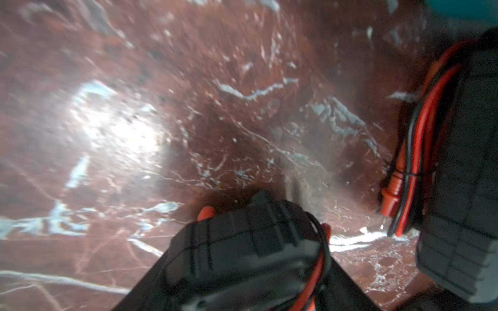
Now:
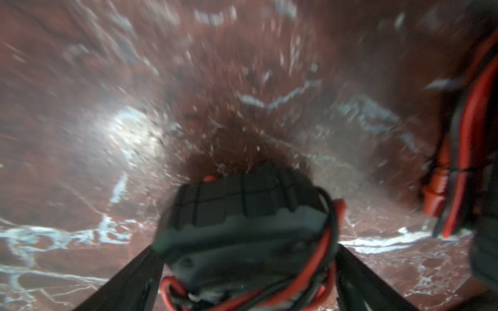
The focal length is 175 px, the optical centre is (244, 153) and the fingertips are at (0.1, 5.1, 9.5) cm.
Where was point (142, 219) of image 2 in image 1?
[103, 207]
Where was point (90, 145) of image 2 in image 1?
[46, 119]
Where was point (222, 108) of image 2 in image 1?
[200, 94]
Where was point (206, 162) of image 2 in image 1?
[179, 150]
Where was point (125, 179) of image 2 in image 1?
[86, 161]
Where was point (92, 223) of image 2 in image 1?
[42, 210]
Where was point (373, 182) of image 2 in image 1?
[341, 182]
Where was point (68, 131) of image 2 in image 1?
[19, 100]
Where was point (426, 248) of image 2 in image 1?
[382, 247]
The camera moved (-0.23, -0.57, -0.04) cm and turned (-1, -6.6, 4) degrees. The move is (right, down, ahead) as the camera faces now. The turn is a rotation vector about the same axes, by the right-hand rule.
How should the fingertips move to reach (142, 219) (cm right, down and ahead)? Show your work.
Match in image 1: (103, 207)
Lens distortion: small, but non-square pixels can throw off triangulation
Estimated depth ≈ 10.6 cm
Right of the camera ≈ -6.2 cm
Down from the camera ≈ 3.7 cm
From the fingertips = (right, down, depth) - fingertips = (-6.2, 3.7, 10.6) - (0.1, 5.1, 9.5) = (-6.3, -1.4, 1.1) cm
Between the fingers? no
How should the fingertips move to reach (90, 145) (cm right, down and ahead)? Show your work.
Match in image 1: (46, 119)
Lens distortion: small
Without the rotation = (46, 119) rotated by (1, 6.6, -4) degrees = (85, 132)
Shift in y = 132 - 145 = -13 px
Pixels from centre = 132 - 153 = -21 px
Depth = (focal length × move down - pixels from centre × move ahead) / shift = (175 × (-0.57) - (-21) × (-0.04)) / (-13) = (-99.75 - 0.84) / (-13) = -100.59 / (-13) = 7.7 cm
Right of the camera = (x - centre x) × depth / focal length = (90 - 244) × 7.7 / 175 = -6.8 cm
Down from the camera = (y - centre y) × depth / focal length = (145 - 153) × 7.7 / 175 = -0.4 cm
From the fingertips = (right, down, depth) - fingertips = (-6.8, -0.4, 7.7) - (0.1, 5.1, 9.5) = (-6.9, -5.5, -1.8) cm
Between the fingers? no
